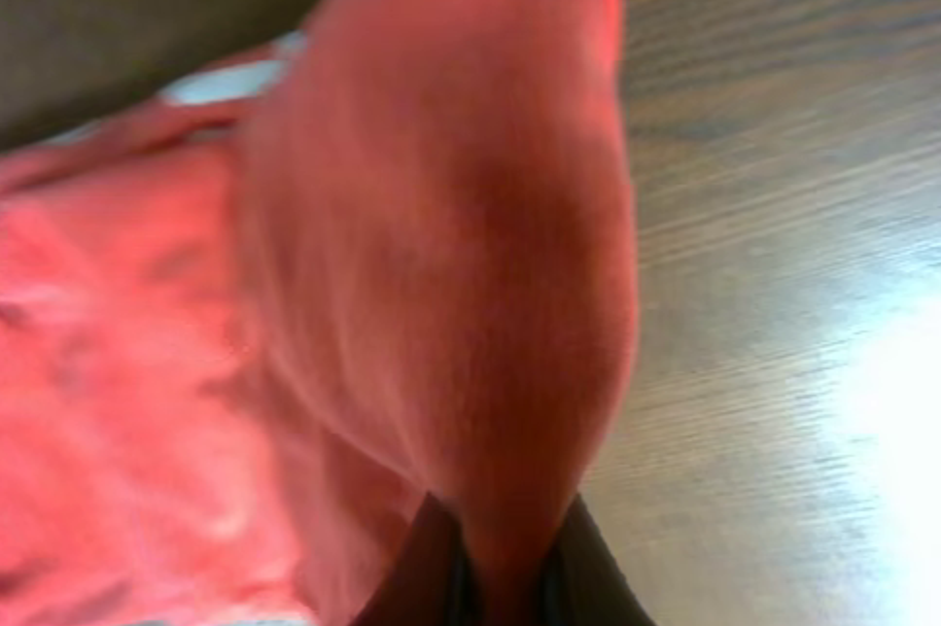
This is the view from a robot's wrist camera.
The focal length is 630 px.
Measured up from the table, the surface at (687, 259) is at 0.0 centimetres.
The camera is 18.1 centimetres above the table.
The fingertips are 10.5 centimetres off the table.
